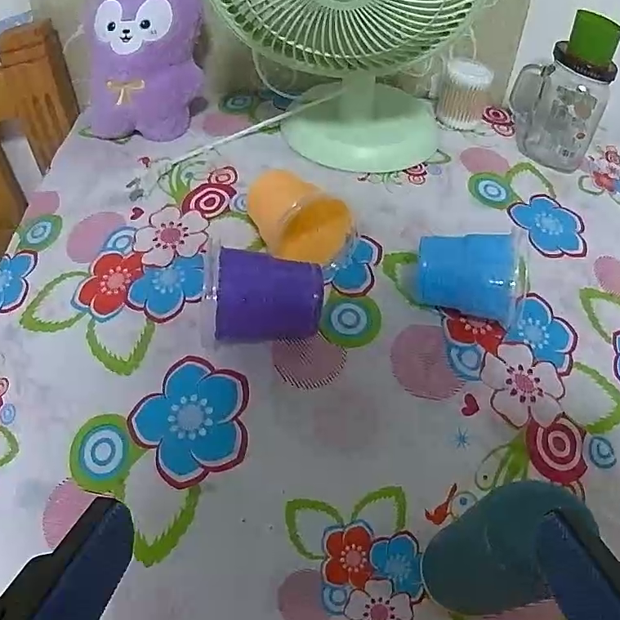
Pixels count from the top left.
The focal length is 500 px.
the teal cup seen at (496, 551) is the destination; in depth from the camera, the blue cup seen at (469, 279) goes closer
Compared with the purple cup seen at (265, 306), the blue cup seen at (469, 279) sits to the right in the photo.
Going from the teal cup seen at (496, 551) to the purple cup seen at (265, 306) in camera left/right, up/down and forward/back terms: 115 mm to the left, 118 mm up and 133 mm forward.
For the blue cup seen at (469, 279) versus the teal cup seen at (496, 551) in the camera frame, the vertical direction is up.
